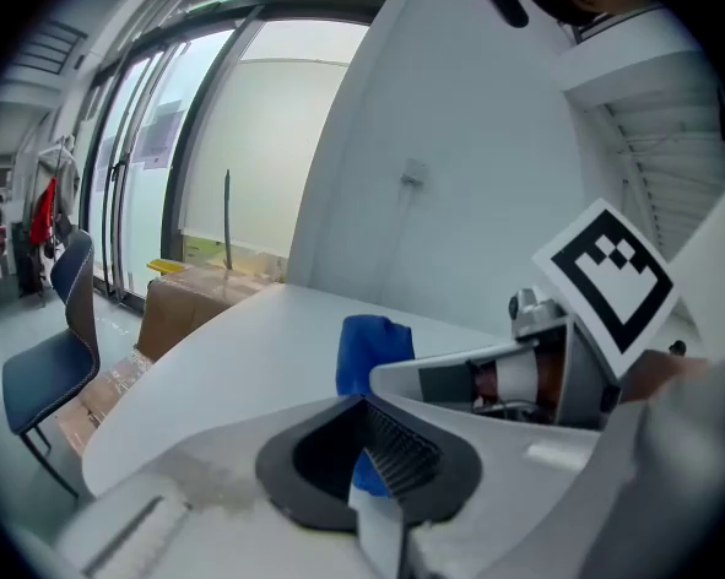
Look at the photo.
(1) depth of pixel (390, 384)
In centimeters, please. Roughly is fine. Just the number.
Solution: 12
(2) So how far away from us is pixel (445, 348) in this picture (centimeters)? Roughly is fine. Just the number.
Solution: 43
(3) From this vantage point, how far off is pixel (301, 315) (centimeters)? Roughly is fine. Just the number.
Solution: 39
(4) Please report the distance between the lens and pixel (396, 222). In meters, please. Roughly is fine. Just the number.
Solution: 0.67
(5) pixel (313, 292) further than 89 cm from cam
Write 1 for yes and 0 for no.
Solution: 0
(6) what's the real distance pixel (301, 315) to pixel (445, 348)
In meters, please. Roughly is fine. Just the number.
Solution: 0.36
